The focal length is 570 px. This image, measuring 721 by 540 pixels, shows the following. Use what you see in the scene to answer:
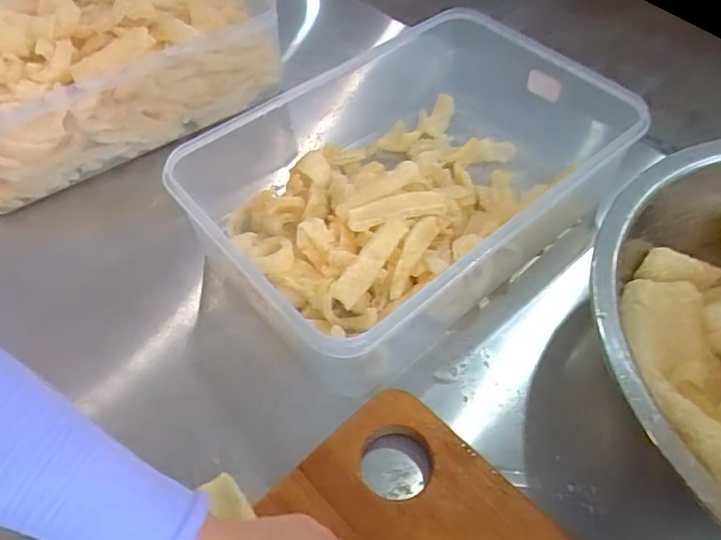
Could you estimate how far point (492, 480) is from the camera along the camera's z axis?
1.262 ft

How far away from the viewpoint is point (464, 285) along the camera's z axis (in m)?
0.47

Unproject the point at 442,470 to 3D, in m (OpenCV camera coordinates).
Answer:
(0.056, 0.138, 0.392)

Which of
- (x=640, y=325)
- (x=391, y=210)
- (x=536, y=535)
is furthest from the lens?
(x=391, y=210)

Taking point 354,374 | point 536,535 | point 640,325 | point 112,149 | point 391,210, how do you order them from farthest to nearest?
point 112,149
point 391,210
point 354,374
point 640,325
point 536,535

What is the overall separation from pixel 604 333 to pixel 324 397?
206 millimetres

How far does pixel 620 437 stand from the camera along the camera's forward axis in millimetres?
462

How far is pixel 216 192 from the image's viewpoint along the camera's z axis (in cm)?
53.6

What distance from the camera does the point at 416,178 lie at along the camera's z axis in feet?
1.66

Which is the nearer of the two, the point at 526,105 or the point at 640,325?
the point at 640,325

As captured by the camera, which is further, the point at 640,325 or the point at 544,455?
the point at 544,455

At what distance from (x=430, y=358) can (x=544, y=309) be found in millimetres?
114

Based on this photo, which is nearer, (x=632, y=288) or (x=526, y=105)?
(x=632, y=288)

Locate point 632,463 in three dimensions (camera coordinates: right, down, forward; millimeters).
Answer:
(224, 160, 467)

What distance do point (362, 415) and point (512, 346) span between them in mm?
138

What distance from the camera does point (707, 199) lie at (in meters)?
0.47

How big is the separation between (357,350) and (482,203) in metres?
0.23

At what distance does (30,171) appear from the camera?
53.8 centimetres

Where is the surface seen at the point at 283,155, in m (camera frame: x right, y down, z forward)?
(-0.076, -0.113, 0.562)

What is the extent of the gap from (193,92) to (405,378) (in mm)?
363

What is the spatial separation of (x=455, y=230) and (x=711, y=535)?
320 millimetres

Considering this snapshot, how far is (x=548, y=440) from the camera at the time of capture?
18.70 inches

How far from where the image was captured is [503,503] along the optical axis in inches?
14.70
